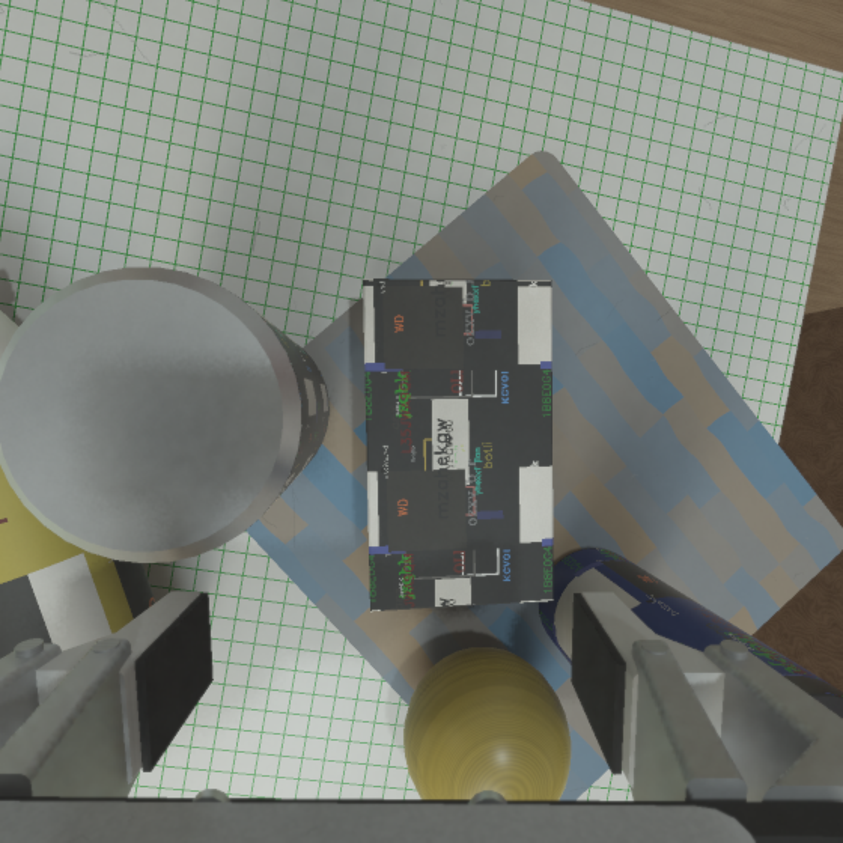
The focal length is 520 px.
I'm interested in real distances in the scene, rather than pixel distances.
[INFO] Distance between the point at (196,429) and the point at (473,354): 0.112 m
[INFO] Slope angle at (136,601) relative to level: 81 degrees
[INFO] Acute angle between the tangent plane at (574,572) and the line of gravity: 0 degrees
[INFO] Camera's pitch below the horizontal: 83 degrees
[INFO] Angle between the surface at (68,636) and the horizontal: 33 degrees
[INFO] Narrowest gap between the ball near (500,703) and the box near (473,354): 0.023 m
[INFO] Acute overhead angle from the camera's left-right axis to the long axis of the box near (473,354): 89 degrees
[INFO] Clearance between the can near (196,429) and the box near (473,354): 0.016 m
